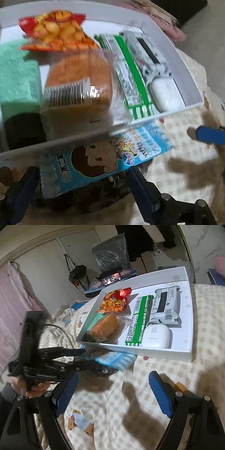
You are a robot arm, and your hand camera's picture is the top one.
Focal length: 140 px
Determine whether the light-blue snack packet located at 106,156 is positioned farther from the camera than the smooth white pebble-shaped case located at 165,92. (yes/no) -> no
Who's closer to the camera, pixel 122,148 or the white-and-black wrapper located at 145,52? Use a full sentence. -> Looking at pixel 122,148 and the white-and-black wrapper located at 145,52, the camera sits closer to pixel 122,148.
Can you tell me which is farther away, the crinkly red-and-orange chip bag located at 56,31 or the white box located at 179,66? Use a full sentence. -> From the camera's viewpoint, the farther of the crinkly red-and-orange chip bag located at 56,31 and the white box located at 179,66 is the white box.
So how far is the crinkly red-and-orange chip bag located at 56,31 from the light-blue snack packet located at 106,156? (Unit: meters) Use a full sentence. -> Measured in 3D, the distance from the crinkly red-and-orange chip bag located at 56,31 to the light-blue snack packet located at 106,156 is 0.120 m.
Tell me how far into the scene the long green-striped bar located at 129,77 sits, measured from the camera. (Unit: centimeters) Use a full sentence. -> Measured from the camera, the long green-striped bar located at 129,77 is 16.2 cm away.
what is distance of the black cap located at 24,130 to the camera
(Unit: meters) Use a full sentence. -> From the viewpoint of this photo, the black cap located at 24,130 is 0.079 m away.
